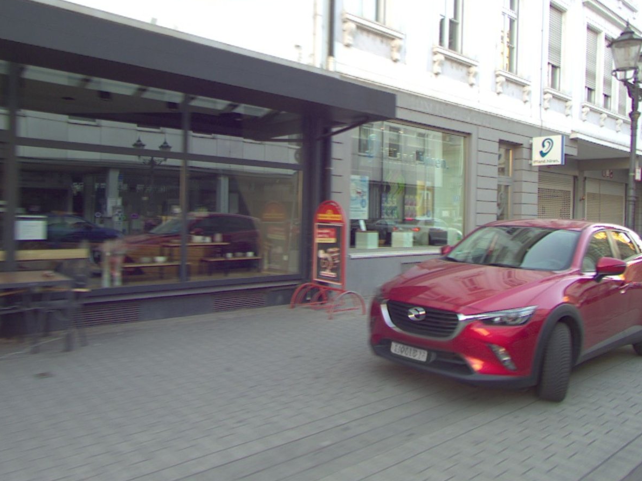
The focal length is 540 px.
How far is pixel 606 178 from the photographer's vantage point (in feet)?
75.1

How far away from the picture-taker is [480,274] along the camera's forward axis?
5.02 meters

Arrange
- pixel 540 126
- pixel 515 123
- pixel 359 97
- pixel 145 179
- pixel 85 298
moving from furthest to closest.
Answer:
pixel 540 126 > pixel 515 123 > pixel 145 179 > pixel 359 97 > pixel 85 298

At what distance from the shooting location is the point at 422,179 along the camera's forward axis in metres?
12.1

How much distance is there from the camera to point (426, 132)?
12178 mm

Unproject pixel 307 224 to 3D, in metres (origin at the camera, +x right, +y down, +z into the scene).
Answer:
(-0.24, -0.26, 8.93)

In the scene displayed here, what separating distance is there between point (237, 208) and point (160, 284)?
3412mm

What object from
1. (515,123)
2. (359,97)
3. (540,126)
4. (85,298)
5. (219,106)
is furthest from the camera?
(540,126)

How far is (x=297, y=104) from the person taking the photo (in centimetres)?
705

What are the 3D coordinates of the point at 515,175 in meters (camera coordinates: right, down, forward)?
(4.92, -1.61, 14.09)

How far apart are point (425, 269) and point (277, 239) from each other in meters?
4.35

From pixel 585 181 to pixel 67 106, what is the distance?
19.1 meters

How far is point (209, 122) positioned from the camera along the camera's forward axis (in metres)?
10.1

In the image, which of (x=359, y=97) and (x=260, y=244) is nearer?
(x=359, y=97)

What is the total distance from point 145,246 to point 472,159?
292 inches

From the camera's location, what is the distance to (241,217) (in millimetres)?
10142

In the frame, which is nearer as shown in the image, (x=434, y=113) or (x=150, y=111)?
(x=150, y=111)

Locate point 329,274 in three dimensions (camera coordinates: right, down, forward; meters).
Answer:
(0.11, 0.50, 8.36)

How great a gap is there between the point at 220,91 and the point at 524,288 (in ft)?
13.1

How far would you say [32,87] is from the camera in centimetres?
753

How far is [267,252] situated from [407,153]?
5232 mm

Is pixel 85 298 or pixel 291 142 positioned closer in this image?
pixel 85 298

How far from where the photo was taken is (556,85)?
1481 cm
